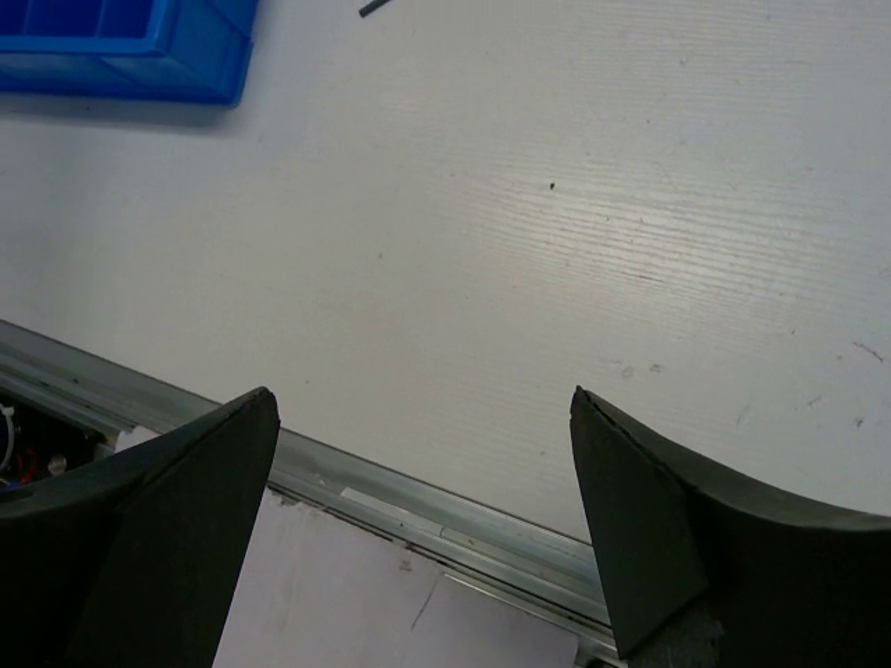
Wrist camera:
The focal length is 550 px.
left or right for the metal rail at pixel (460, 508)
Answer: right
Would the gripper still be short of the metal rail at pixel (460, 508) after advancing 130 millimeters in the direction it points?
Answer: no
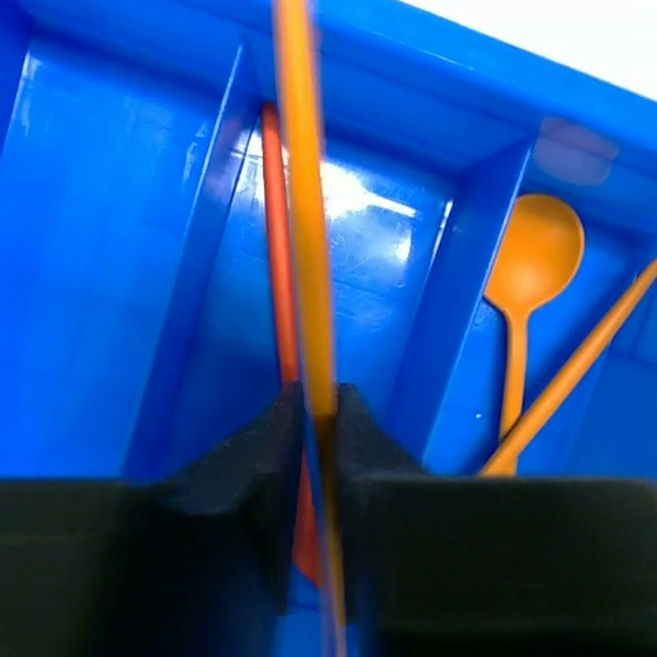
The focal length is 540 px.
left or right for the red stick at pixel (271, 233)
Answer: left
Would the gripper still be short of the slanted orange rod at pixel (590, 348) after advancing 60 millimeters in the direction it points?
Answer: no
